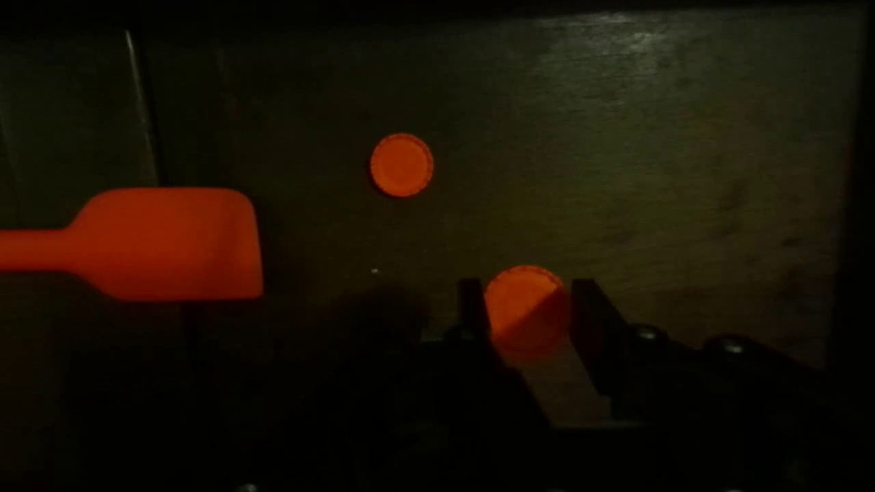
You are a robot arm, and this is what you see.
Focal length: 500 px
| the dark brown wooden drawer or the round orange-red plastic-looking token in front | The round orange-red plastic-looking token. |
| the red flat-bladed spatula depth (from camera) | 25.5 centimetres. |
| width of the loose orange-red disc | 3.3 centimetres. |
